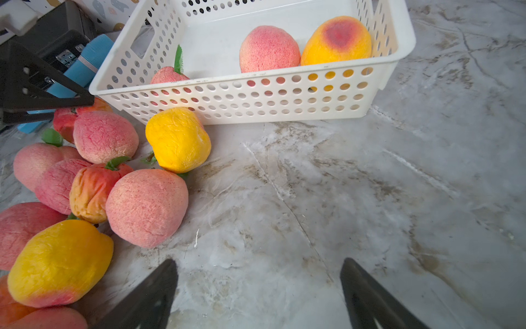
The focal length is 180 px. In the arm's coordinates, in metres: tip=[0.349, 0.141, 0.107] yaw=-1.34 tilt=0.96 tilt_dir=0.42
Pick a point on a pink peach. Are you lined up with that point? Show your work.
Pink peach: at (168, 76)
Going straight down, the gripper lands at: (284, 267)
Offset right in the picture: about -0.132 m
Offset up in the picture: about 0.204 m
Picture right, in the arm's axes = (cos(yaw), sin(yaw)) = (cos(-1.34), sin(-1.34)) = (0.229, -0.973)
Picture up, in the arm's axes = (-sin(yaw), cos(yaw)) = (0.973, 0.229)
Move = offset right * picture right + offset up * picture up = -0.132 * (0.229, -0.973) + 0.204 * (0.973, 0.229) = (0.168, 0.175) m
Target = tip + move = (0.349, 0.141) + (0.168, 0.175) = (0.517, 0.316) m
Length of the move = sqrt(0.168^2 + 0.175^2) = 0.243 m
Lined up (within 0.02 m)? 0.243 >= 0.02, so no
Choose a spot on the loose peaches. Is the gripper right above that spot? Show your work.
Loose peaches: at (145, 205)
Going straight down, the gripper lands at: (284, 267)
Offset right in the picture: about -0.116 m
Offset up in the picture: about 0.046 m
Picture right, in the arm's axes = (cos(yaw), sin(yaw)) = (cos(-1.34), sin(-1.34)) = (0.229, -0.973)
Picture up, in the arm's axes = (-sin(yaw), cos(yaw)) = (0.973, 0.229)
Move = offset right * picture right + offset up * picture up = -0.116 * (0.229, -0.973) + 0.046 * (0.973, 0.229) = (0.018, 0.123) m
Target = tip + move = (0.349, 0.141) + (0.018, 0.123) = (0.367, 0.264) m
Length of the move = sqrt(0.018^2 + 0.123^2) = 0.124 m
Lined up (within 0.02 m)? 0.124 >= 0.02, so no
